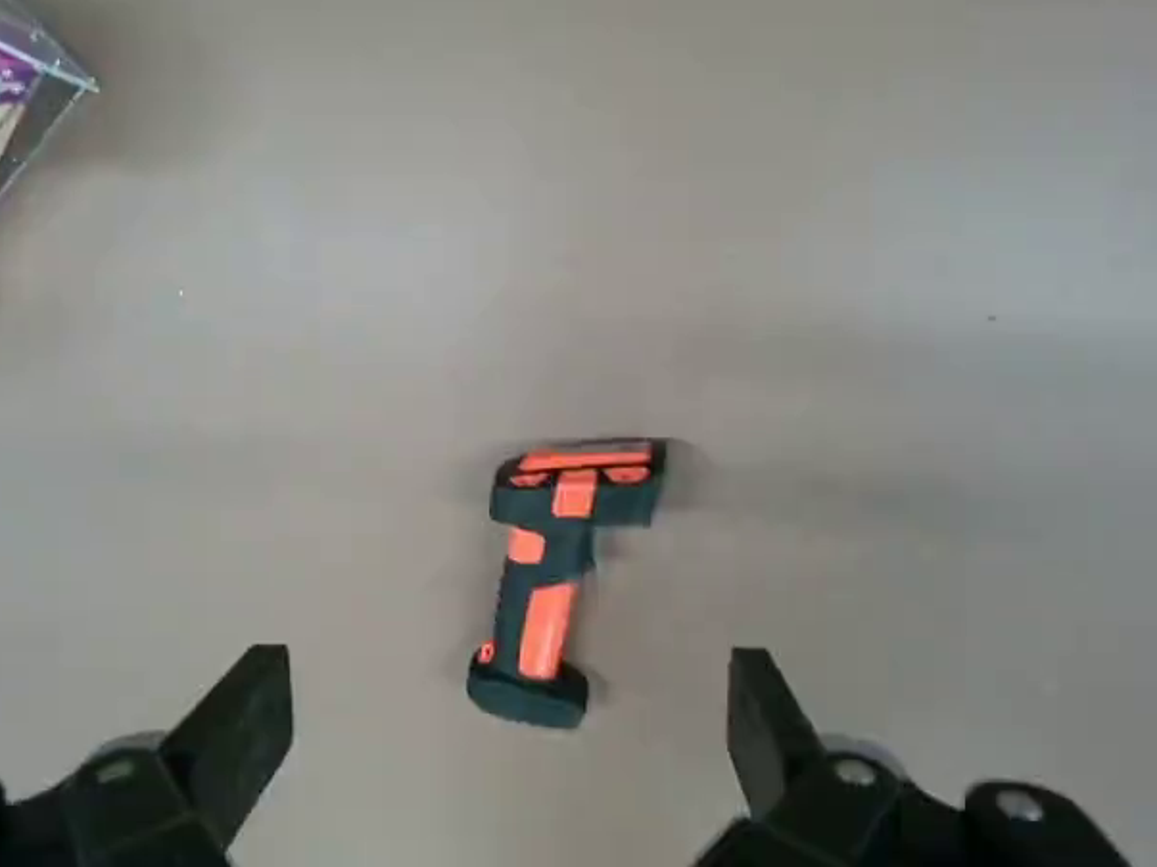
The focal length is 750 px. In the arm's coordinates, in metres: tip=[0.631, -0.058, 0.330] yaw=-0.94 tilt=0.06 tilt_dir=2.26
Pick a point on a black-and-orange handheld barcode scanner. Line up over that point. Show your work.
Black-and-orange handheld barcode scanner: pixel (565, 492)
Spot straight below the gripper: (581, 430)
Gap right in the picture ~ -0.006 m
Gap up in the picture ~ -0.027 m
Picture right, in the arm's axes = (cos(yaw), sin(yaw)) = (cos(-0.94), sin(-0.94)) = (0.590, -0.808)
Picture up, in the arm's axes = (-sin(yaw), cos(yaw)) = (0.808, 0.590)
Move = gap right * picture right + gap up * picture up = -0.006 * (0.590, -0.808) + (-0.027) * (0.808, 0.590) = (-0.025, -0.011) m
Goal = tip + move = (0.631, -0.058) + (-0.025, -0.011) = (0.606, -0.069) m
Length of the move = sqrt((-0.025)**2 + (-0.011)**2) = 0.027 m
Lined up before moving (within 0.02 m)? 0.027 >= 0.02, so no
